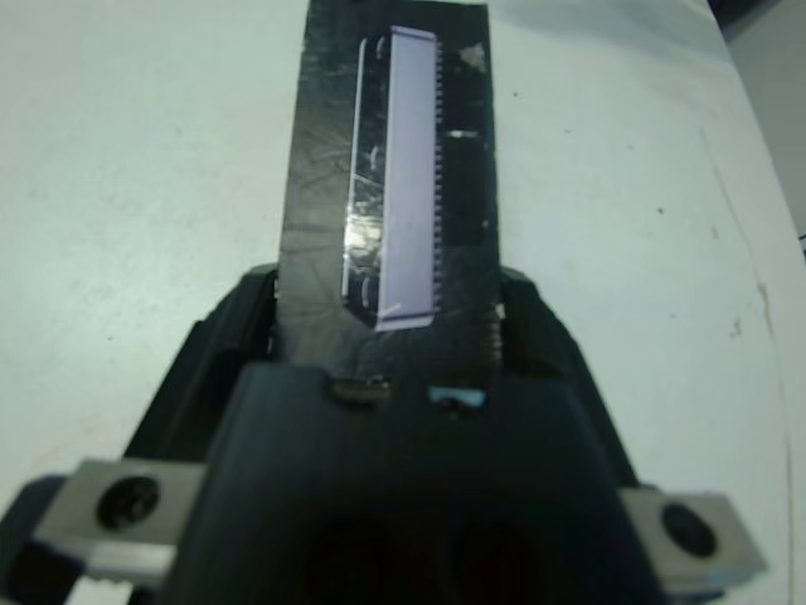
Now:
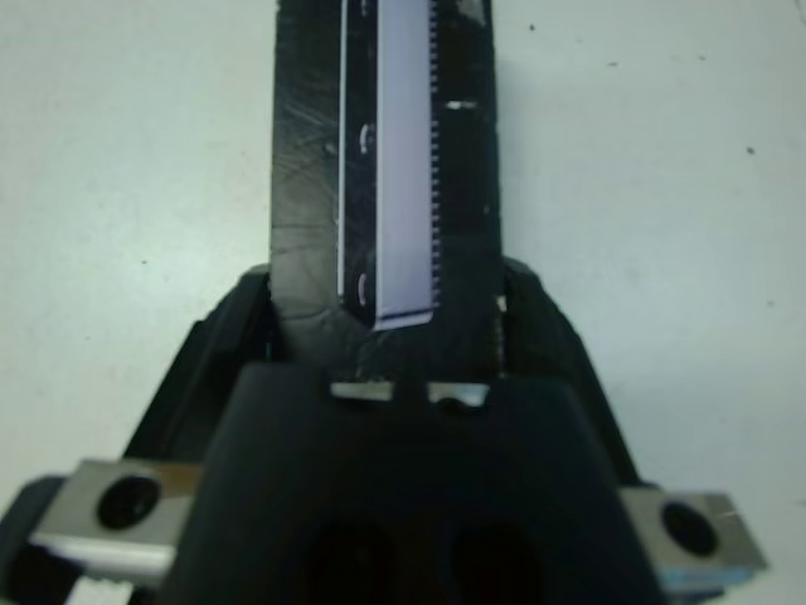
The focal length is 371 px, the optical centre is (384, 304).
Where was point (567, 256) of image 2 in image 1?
[513, 238]
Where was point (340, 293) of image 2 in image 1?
moved
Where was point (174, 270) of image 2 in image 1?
[207, 156]
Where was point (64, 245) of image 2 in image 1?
[126, 114]
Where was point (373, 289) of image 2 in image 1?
moved
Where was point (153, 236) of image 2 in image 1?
[200, 130]
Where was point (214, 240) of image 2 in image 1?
[247, 148]
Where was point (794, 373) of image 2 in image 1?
[690, 378]
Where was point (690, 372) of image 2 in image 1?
[602, 349]
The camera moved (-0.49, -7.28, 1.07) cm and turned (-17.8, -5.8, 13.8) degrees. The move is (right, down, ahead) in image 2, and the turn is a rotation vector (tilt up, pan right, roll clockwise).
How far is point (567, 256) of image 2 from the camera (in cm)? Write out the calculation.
Match in image 1: (513, 238)
Lens distortion: small
Corrected for the turn = (513, 238) rotated by (17.8, 5.8, -13.8) degrees = (538, 62)
Shift in y = 62 − 256 = -194 px
Pixels from centre = 62 − 304 = -242 px
Depth = (focal length × move down − pixels from centre × move ahead) / shift = (371 × (-7.28) − (-242) × 1.07) / (-194) = (-2700.88 − (-258.94)) / (-194) = -2441.94 / (-194) = 12.6 cm
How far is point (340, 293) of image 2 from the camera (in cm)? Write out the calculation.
Match in image 1: it moved, so can't triangulate
Estimated depth ≈ 9.3 cm
